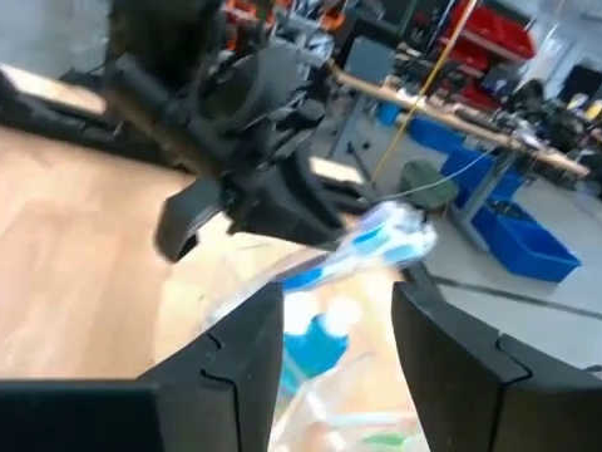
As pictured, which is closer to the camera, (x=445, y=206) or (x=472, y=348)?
(x=472, y=348)

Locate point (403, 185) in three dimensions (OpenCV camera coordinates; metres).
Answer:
(0.783, -0.312, 3.110)

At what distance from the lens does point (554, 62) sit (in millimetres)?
4820

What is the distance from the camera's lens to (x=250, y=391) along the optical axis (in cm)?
6.6

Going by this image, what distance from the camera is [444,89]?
2.502 m

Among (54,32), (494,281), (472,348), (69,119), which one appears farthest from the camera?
(54,32)

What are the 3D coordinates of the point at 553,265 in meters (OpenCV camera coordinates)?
(1.734, 0.271, 2.770)

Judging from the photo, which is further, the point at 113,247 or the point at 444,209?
the point at 444,209

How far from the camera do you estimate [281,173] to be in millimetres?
289

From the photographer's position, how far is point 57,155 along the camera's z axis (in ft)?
1.550

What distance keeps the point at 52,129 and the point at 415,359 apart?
0.537 meters

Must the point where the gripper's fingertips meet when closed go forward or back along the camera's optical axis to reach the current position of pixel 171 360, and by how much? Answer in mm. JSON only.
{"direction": "back", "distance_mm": 46}

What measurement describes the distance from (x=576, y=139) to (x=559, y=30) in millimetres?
2936

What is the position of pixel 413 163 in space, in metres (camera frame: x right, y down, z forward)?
(0.871, -0.482, 3.151)

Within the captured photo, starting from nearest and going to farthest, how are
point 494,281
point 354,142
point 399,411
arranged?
point 399,411 < point 494,281 < point 354,142

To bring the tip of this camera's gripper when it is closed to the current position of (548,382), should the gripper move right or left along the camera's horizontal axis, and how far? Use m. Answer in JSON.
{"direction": "right", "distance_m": 0.026}

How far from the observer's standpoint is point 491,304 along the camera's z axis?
2.295 metres

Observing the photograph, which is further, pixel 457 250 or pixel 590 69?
pixel 590 69

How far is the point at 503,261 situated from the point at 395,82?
4.837 ft

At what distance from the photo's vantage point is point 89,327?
1.019ft

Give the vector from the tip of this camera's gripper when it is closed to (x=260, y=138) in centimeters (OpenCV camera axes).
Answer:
(-3.7, -7.7, 15.9)

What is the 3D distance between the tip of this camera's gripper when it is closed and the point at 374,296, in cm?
38.7

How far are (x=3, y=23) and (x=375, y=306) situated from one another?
3.475 m

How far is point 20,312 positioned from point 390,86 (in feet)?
7.300

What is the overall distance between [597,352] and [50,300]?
285.3cm

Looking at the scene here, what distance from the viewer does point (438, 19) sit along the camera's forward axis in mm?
4288

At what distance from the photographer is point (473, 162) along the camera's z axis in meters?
3.082
